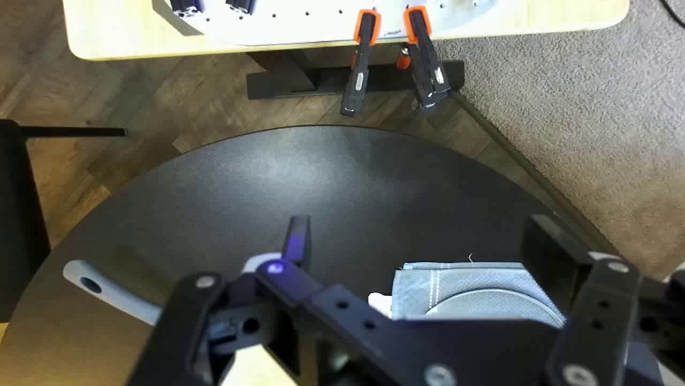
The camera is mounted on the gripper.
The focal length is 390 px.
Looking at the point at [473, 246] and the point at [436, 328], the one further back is the point at [473, 246].
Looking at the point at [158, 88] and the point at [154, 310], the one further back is the point at [158, 88].
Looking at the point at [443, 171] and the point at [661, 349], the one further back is the point at [443, 171].
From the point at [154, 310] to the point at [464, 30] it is 56 cm.
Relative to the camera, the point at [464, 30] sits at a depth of 56 cm.
